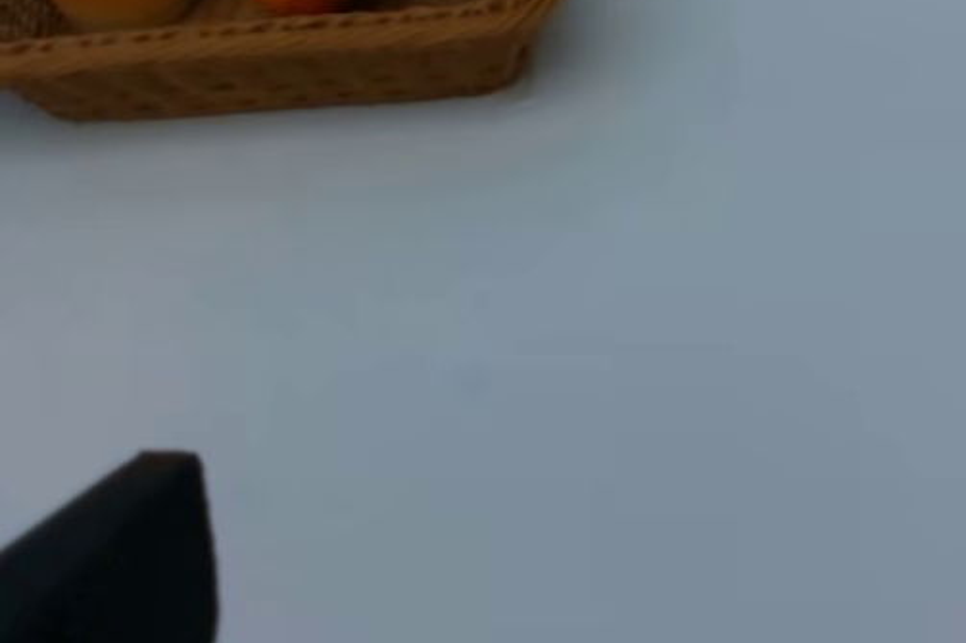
How far must I push the gripper forward so the fingertips line up with the tan basket seen at <290, 58>?
A. 10.0 inches
B. 15.1 inches
-> B
side-to-side offset of the tan basket seen at <290, 58> from fingertips
A. 5.1 inches to the right
B. 5.1 inches to the left
-> B
